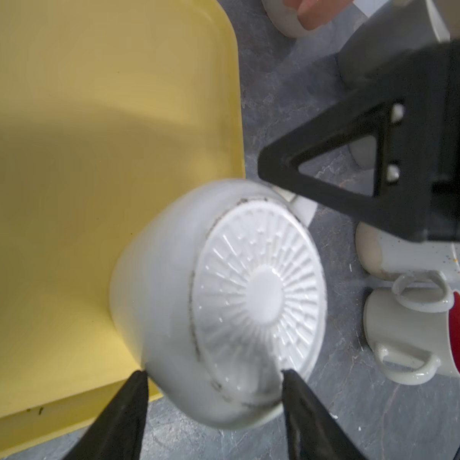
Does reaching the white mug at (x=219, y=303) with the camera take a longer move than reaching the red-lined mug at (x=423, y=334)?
no
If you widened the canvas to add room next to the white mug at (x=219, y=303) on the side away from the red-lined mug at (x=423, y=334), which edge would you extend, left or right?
left
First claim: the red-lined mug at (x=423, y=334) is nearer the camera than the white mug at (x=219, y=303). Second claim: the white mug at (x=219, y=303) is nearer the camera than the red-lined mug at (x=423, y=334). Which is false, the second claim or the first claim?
the first claim
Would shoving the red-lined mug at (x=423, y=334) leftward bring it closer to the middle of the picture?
yes
